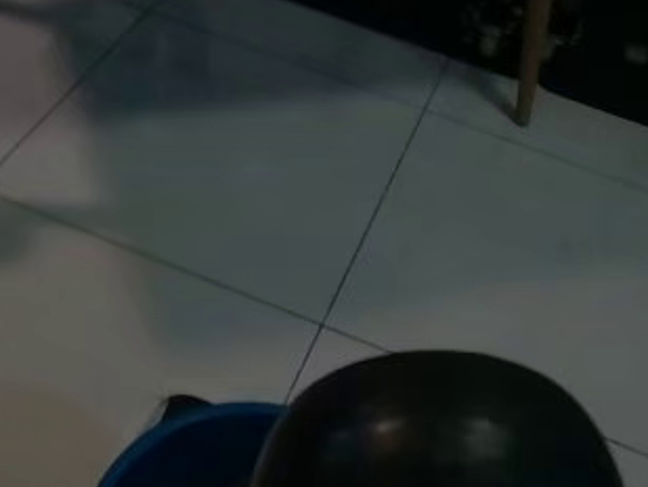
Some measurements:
(1) Estimate the camera's range to the point at [76, 368]. In centimetres, please. Tell me briefly.
Solution: Maybe 101.1cm.
(2) Which has the larger distance to the camera, the point at [428, 477] or the point at [298, 299]? Answer in a sentence.
Solution: I think the point at [298, 299].
(3) What distance separates the point at [298, 299] from the point at [76, 368] in centimetres? Tell me briefly.
Solution: roughly 30.7cm
(4) Give me the range from the camera to the point at [376, 198]. In centimetres, please. Tell me briefly.
Solution: Roughly 130.2cm.
